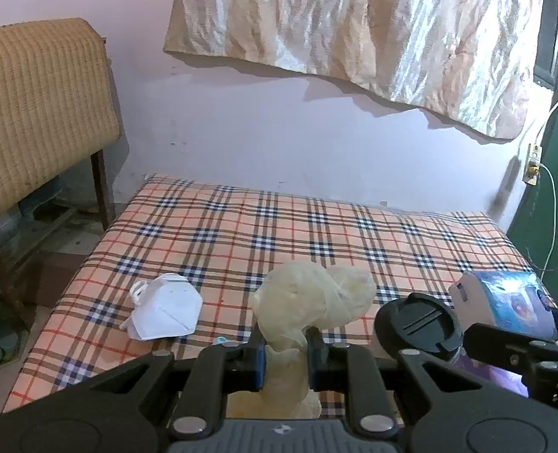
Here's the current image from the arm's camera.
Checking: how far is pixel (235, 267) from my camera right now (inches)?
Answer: 18.2in
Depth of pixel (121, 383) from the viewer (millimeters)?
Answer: 74mm
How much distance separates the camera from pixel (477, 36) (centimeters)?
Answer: 77.8cm
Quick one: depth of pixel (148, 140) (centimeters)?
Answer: 107.2cm
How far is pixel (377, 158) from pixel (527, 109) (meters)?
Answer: 0.659m
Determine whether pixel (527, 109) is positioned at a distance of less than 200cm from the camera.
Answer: yes
